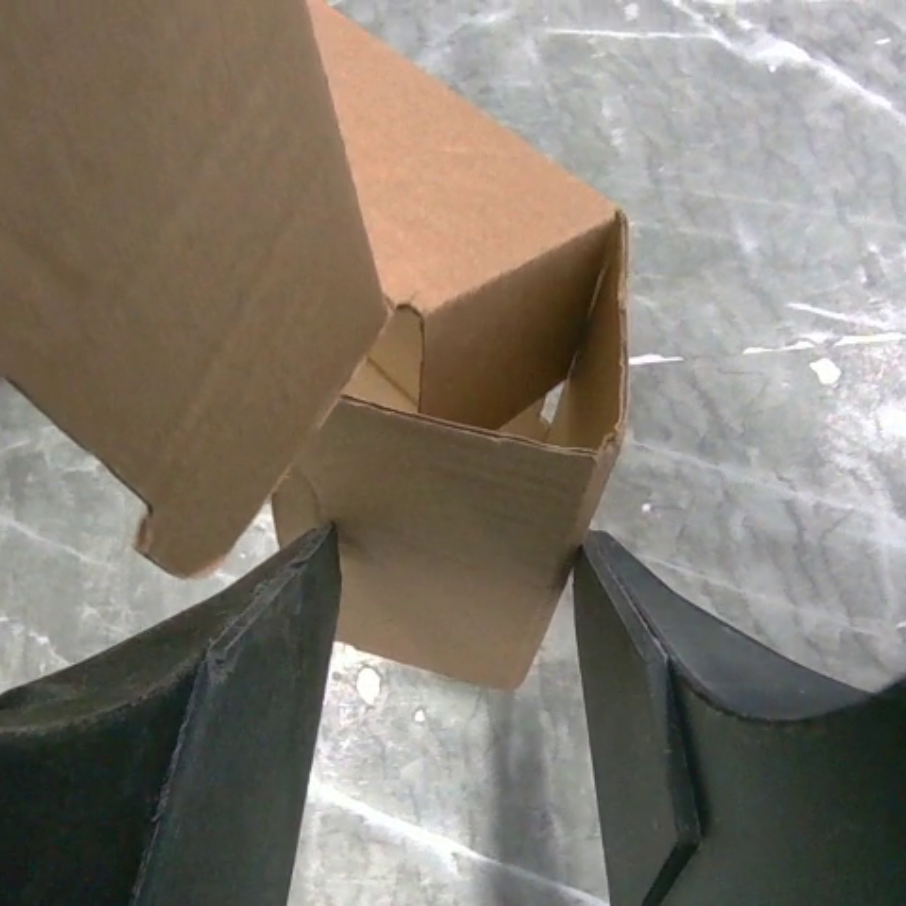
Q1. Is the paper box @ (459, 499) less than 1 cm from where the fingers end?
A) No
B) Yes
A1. A

